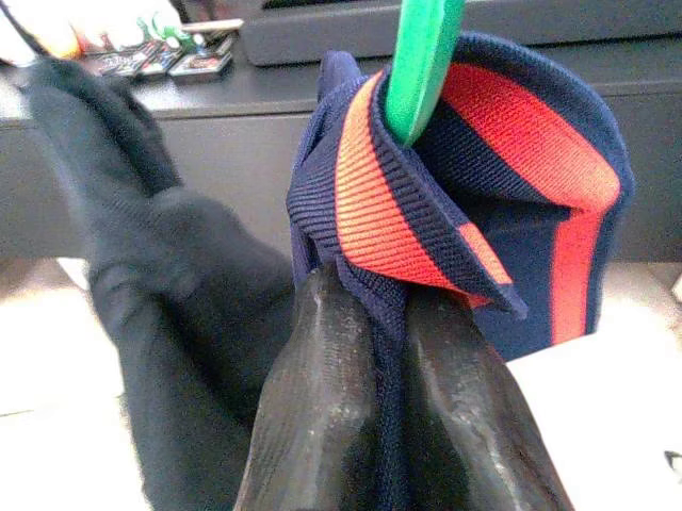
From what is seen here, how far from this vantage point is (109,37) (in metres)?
0.965

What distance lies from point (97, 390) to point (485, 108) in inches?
43.25

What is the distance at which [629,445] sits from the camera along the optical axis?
75.1 centimetres

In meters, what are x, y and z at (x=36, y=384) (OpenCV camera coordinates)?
(-0.710, 0.299, 0.976)

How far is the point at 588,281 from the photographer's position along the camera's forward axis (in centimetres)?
10.9

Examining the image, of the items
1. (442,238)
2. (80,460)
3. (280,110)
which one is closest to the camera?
(442,238)

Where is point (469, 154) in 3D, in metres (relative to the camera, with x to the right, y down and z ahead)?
(0.021, -0.017, 0.074)

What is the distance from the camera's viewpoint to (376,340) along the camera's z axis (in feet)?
0.224

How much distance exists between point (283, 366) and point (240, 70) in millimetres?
798

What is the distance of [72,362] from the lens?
1.010m

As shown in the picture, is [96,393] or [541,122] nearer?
[541,122]

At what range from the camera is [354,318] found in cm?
6.5

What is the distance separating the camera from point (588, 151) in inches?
2.99

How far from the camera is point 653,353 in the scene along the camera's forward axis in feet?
2.856

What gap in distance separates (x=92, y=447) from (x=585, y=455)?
93.1cm

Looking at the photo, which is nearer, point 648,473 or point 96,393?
point 648,473

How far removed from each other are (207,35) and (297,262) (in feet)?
3.016
